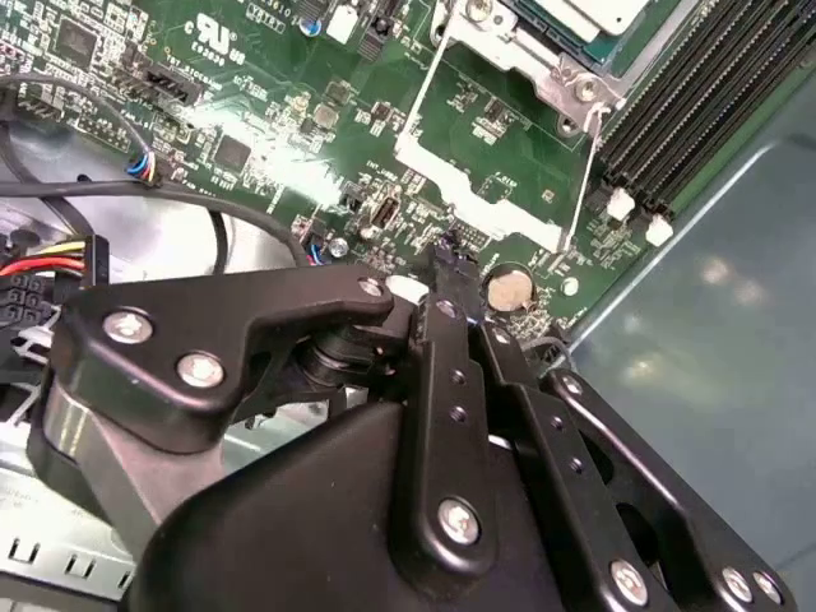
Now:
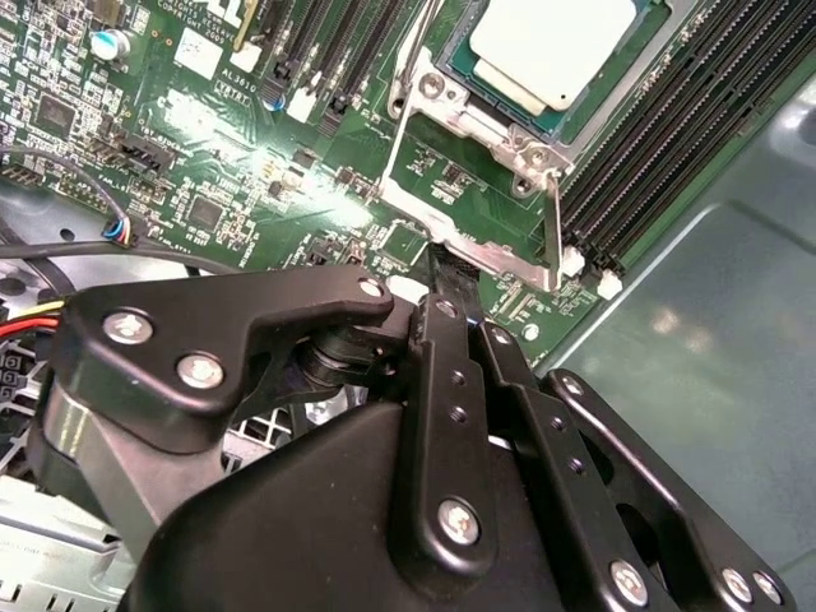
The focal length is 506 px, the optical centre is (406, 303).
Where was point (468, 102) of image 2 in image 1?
[517, 27]
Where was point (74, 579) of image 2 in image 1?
[95, 537]
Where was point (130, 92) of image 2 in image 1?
[156, 16]
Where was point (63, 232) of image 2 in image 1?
[80, 178]
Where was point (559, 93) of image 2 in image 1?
[614, 16]
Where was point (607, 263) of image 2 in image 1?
[657, 207]
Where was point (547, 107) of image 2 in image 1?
[601, 32]
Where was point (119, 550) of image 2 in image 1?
hidden
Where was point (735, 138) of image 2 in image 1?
[796, 70]
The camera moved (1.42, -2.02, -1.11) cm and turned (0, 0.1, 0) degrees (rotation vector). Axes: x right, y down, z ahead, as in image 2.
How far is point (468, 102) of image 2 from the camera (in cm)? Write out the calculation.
Match in image 1: (517, 27)
Lens distortion: small
With the camera's turn undone = (517, 27) rotated by (0, -0.1, 0) degrees = (516, 27)
Shift in y = 27 - 102 = -75 px
Pixels from centre = 27 - 303 = -276 px
Depth = (focal length · move down - pixels from centre · move ahead) / shift = (506 · (-2.02) - (-276) · (-1.11)) / (-75) = (-1022.12 - 306.36) / (-75) = -1328.48 / (-75) = 17.7 cm
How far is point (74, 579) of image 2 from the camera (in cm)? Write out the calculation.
Match in image 1: (95, 537)
Lens distortion: small
With the camera's turn undone = (95, 537) rotated by (0, -0.1, 0) degrees = (94, 537)
Shift in y = 537 - 579 = -42 px
Pixels from centre = 537 - 303 = 234 px
Depth = (focal length · move down - pixels from centre · move ahead) / shift = (506 · (-2.02) - 234 · (-1.11)) / (-42) = (-1022.12 - (-259.74)) / (-42) = -762.38 / (-42) = 18.2 cm
